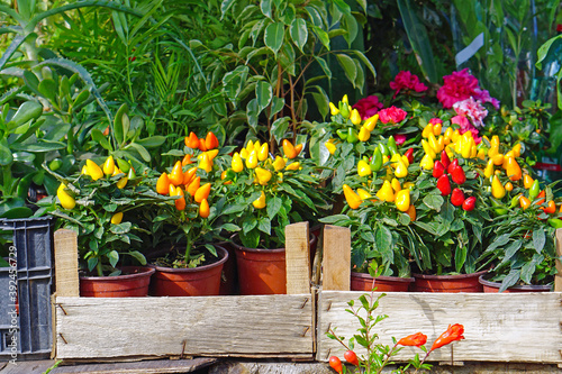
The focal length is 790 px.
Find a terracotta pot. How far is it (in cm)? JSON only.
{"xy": [262, 270], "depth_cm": 128.4}
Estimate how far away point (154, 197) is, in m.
1.187
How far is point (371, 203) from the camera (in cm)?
122.9
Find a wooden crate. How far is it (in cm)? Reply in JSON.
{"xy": [186, 317], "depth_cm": 116.4}
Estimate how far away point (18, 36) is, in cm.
128.7
